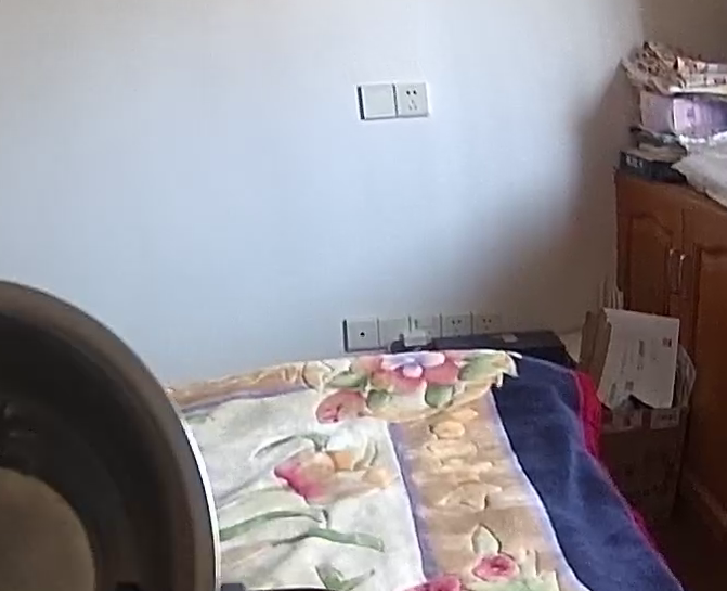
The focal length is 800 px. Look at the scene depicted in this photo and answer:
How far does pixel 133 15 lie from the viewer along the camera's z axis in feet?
6.027

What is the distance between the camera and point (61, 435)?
6.29 inches

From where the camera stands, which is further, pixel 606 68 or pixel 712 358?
pixel 606 68

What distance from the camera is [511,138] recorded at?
1.993 metres

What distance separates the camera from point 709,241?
5.147 ft

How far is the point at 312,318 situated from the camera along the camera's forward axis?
81.53 inches

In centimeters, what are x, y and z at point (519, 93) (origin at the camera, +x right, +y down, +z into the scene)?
(40.7, -51.1, 196.9)

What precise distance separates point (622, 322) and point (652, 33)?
0.765 m

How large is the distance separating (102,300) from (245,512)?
3.984 ft

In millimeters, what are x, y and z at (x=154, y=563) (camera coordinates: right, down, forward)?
(-37, 48, 135)

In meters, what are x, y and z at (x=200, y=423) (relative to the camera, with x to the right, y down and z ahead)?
(-0.247, 0.194, 1.196)

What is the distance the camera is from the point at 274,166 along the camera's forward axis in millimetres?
1965

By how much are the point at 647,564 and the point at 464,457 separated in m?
0.303

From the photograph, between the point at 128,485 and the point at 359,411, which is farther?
the point at 359,411

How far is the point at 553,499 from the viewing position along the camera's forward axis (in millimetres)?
958

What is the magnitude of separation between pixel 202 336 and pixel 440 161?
0.762 m

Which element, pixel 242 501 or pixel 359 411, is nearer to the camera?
pixel 242 501

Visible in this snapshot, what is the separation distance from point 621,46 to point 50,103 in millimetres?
1459

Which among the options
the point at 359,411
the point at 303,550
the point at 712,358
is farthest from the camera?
the point at 712,358

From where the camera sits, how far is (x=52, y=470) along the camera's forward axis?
16.6 centimetres

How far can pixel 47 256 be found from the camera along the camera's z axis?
1964 millimetres

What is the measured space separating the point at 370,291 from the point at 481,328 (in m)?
0.314

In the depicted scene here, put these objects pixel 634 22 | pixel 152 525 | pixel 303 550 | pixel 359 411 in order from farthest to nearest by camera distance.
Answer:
1. pixel 634 22
2. pixel 359 411
3. pixel 303 550
4. pixel 152 525
